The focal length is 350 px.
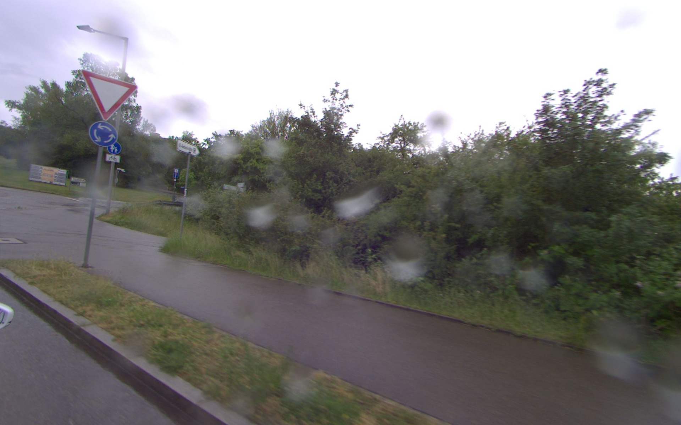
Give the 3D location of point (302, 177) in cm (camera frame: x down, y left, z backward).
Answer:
(-156, 144, -1271)

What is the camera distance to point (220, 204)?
13.2 meters

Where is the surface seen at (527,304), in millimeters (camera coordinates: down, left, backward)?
(1428, -3332, -6270)

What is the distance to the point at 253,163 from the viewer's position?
2573 centimetres

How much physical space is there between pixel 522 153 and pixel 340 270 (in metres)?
4.61

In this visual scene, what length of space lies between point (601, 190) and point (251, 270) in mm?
7720

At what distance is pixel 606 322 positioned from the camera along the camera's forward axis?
15.5ft

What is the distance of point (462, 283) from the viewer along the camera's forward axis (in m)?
7.11

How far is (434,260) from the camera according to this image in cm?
746

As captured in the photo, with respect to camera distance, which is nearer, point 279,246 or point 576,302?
point 576,302

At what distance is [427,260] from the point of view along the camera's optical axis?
746 centimetres

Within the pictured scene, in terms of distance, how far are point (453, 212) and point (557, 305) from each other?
313 centimetres

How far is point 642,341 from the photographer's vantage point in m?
5.40

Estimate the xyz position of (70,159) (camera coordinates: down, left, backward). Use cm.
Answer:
(-1153, 5218, -6728)

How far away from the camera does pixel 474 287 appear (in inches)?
274

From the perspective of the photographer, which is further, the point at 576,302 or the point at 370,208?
the point at 370,208

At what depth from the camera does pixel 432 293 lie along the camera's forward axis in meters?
6.85

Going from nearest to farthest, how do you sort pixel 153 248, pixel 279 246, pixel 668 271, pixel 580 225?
1. pixel 668 271
2. pixel 580 225
3. pixel 279 246
4. pixel 153 248

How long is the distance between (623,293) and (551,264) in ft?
4.02

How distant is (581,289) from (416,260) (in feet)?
9.90

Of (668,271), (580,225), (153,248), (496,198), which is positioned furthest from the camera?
(153,248)

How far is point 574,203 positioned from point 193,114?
780 cm

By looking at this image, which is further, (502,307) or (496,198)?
(496,198)
